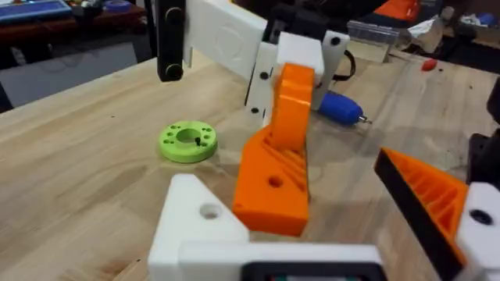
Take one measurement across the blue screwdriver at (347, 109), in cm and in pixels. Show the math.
True span ≈ 4.6 cm
Edges: (341, 123), (352, 100)
Span in the image = sqrt((352 - 341)^2 + (123 - 100)^2) = 25 px
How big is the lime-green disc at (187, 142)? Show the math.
True span ≈ 8.6 cm
Edges: (159, 142), (216, 142)
Span in the image = 216 - 159 = 57 px
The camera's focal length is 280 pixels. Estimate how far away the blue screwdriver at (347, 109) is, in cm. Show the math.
Depth = focal length * true span / span in the image = 280 * 4.6 / 25 = 51.5 cm
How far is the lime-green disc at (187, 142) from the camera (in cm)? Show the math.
Depth = focal length * true span / span in the image = 280 * 8.6 / 57 = 42.2 cm
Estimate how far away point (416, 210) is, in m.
0.132
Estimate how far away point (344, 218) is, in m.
0.358
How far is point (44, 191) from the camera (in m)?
0.369
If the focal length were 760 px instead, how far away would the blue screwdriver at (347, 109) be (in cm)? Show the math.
Depth = focal length * true span / span in the image = 760 * 4.6 / 25 = 139.8 cm
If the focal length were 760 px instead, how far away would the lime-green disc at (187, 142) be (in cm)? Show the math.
Depth = focal length * true span / span in the image = 760 * 8.6 / 57 = 114.7 cm
